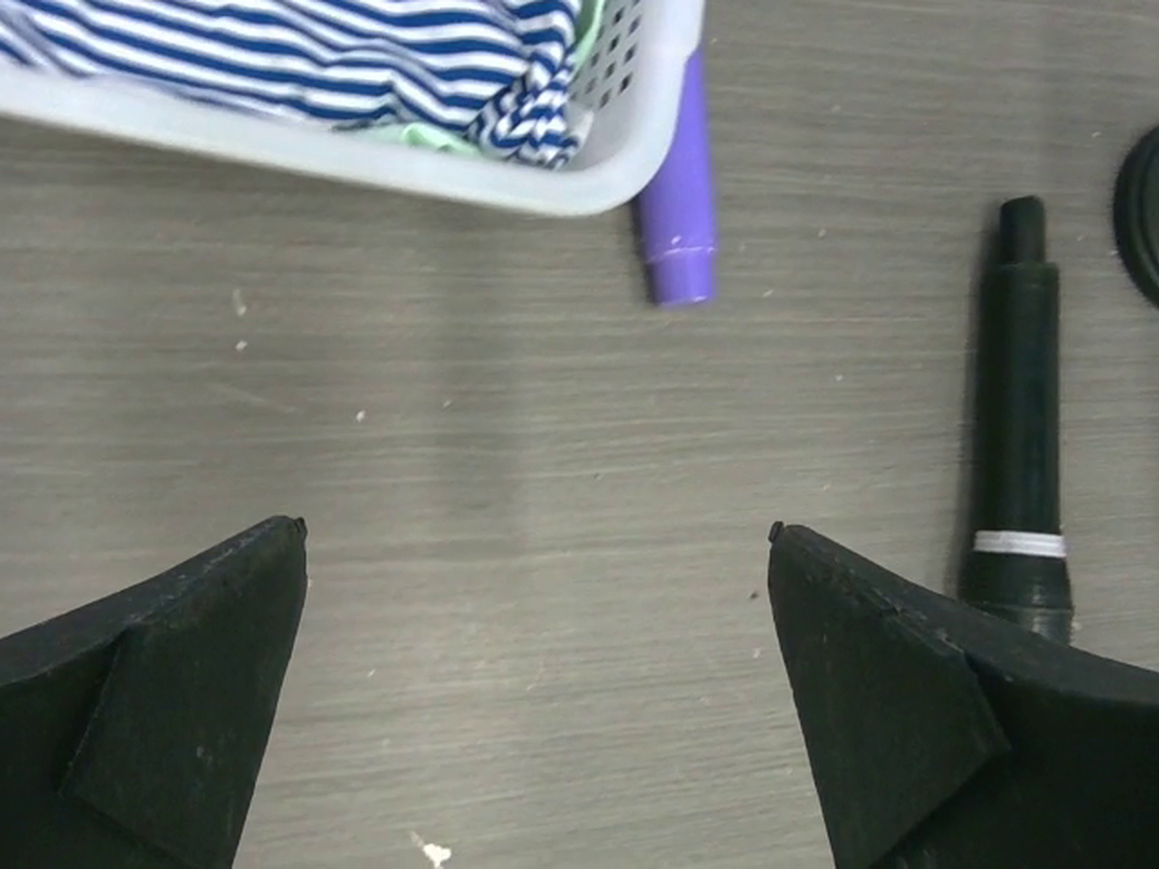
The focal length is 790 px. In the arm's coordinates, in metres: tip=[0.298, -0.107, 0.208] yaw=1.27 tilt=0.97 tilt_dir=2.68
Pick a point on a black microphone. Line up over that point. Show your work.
Black microphone: at (1015, 583)
Where the gripper would land: (440, 517)
Gap right in the image ≈ 0.256 m
Gap up in the image ≈ -0.032 m
Image right, in the arm's axes = (cos(yaw), sin(yaw)) = (cos(1.27), sin(1.27)) = (0.296, 0.955)
Image up, in the arm's axes = (-sin(yaw), cos(yaw)) = (-0.955, 0.296)
Move = gap right × image right + gap up × image up = 0.256 × (0.296, 0.955) + (-0.032) × (-0.955, 0.296) = (0.106, 0.235) m
New position = tip + move = (0.298, -0.107) + (0.106, 0.235) = (0.404, 0.128) m
Length of the move = √(0.106² + 0.235²) = 0.258 m
Lined up already (within 0.02 m)? 0.258 ≥ 0.02, so no
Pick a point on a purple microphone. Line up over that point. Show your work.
Purple microphone: at (680, 194)
Where the gripper would land: (440, 517)
Gap right in the image ≈ 0.097 m
Gap up in the image ≈ 0.136 m
Image right, in the arm's axes = (cos(yaw), sin(yaw)) = (cos(1.27), sin(1.27)) = (0.296, 0.955)
Image up, in the arm's axes = (-sin(yaw), cos(yaw)) = (-0.955, 0.296)
Move = gap right × image right + gap up × image up = 0.097 × (0.296, 0.955) + 0.136 × (-0.955, 0.296) = (-0.101, 0.133) m
New position = tip + move = (0.298, -0.107) + (-0.101, 0.133) = (0.197, 0.026) m
Length of the move = √((-0.101)² + 0.133²) = 0.167 m
Lined up already (within 0.02 m)? 0.167 ≥ 0.02, so no
